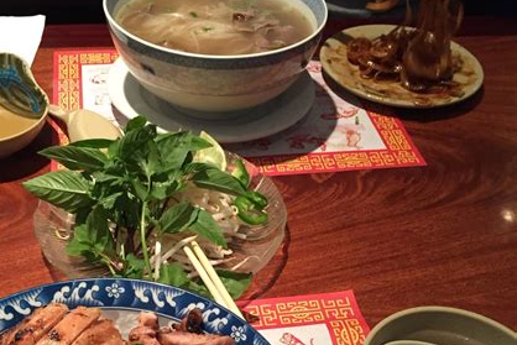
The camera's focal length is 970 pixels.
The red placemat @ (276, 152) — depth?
812 millimetres
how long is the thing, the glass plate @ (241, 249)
181 millimetres
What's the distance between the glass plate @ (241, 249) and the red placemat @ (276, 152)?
129 millimetres
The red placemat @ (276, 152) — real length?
322 millimetres
